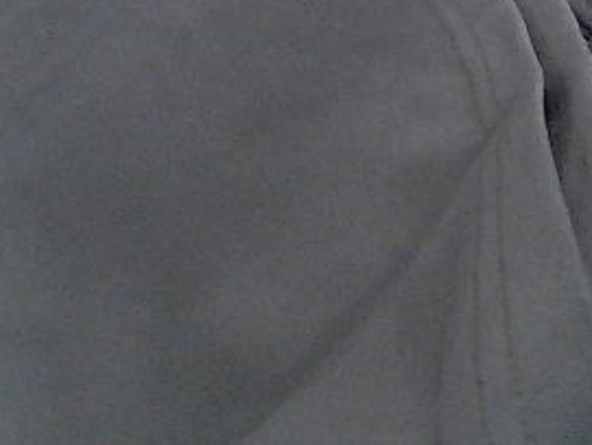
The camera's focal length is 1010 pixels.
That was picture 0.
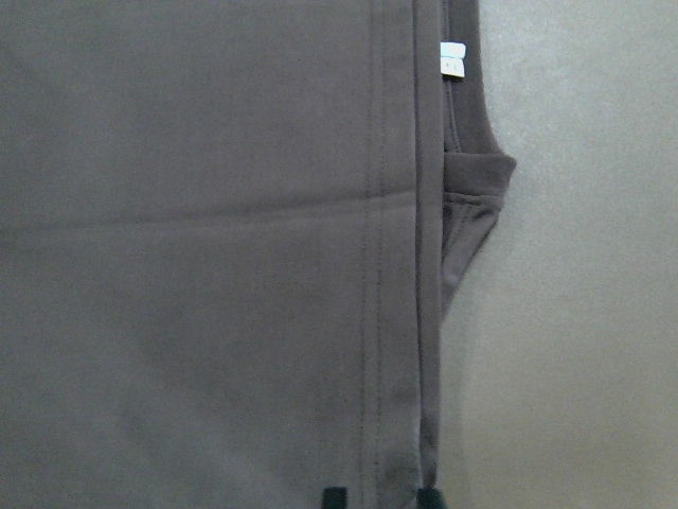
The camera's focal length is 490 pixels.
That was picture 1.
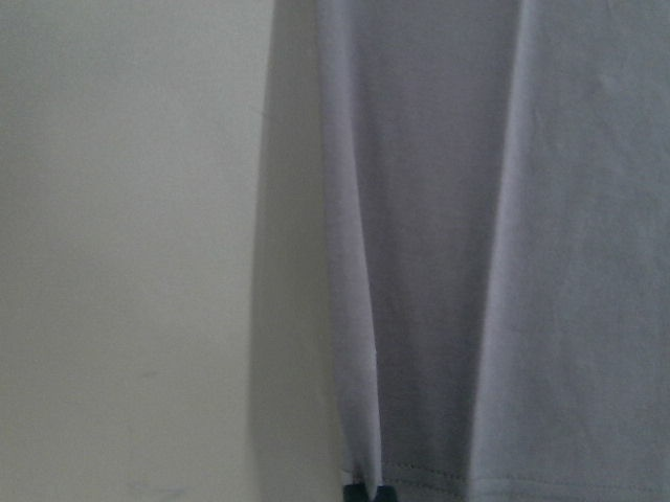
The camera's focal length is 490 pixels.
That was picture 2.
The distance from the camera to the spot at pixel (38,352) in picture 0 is 11.6 inches.
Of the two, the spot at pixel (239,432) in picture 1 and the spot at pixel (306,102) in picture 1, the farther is the spot at pixel (306,102) in picture 1.
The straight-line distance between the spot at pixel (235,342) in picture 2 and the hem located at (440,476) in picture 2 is 3.8 inches.
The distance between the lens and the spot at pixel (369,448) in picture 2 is 6.6 inches.
